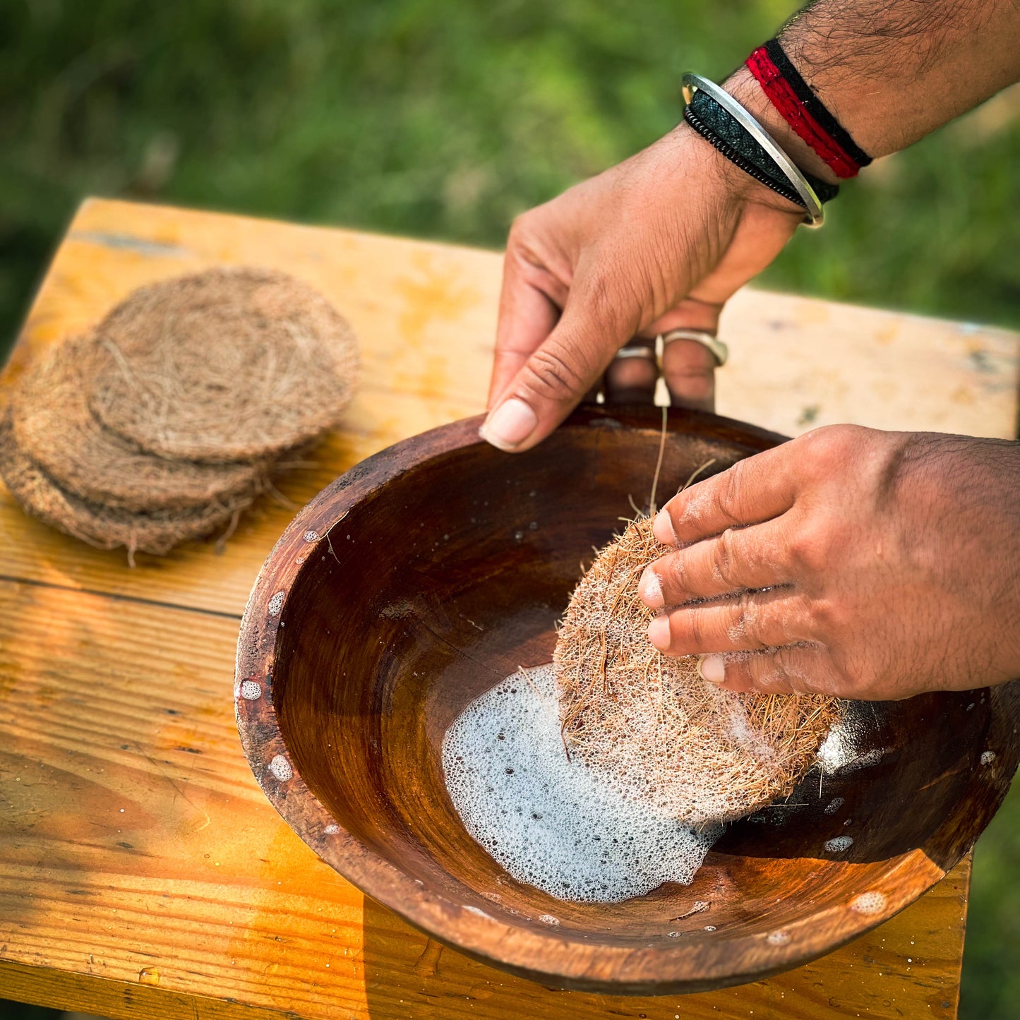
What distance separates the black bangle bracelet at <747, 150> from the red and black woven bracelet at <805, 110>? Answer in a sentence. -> Measured point to point, the black bangle bracelet at <747, 150> and the red and black woven bracelet at <805, 110> are 0.024 meters apart.
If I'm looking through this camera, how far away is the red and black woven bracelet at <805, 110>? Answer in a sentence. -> The camera is separated from the red and black woven bracelet at <805, 110> by 0.560 meters.
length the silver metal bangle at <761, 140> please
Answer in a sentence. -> Physically, the silver metal bangle at <761, 140> is about 0.068 meters in length.
